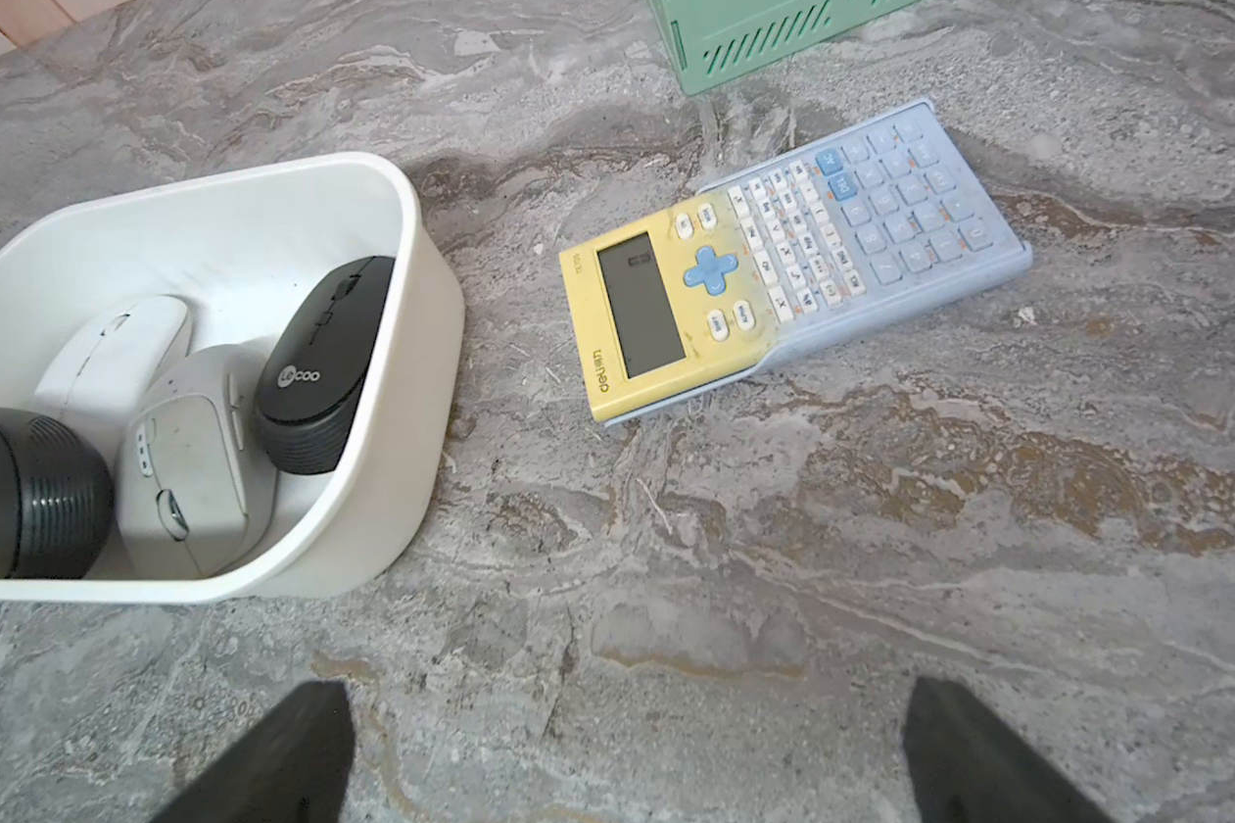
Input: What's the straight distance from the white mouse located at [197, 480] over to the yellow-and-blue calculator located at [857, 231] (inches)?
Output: approx. 10.7 inches
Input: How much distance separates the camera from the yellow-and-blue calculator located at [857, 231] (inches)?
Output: approx. 9.8 inches
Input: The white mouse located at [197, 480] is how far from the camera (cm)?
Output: approx. 25.8 centimetres
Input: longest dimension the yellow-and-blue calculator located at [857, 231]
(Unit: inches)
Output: approx. 6.4 inches
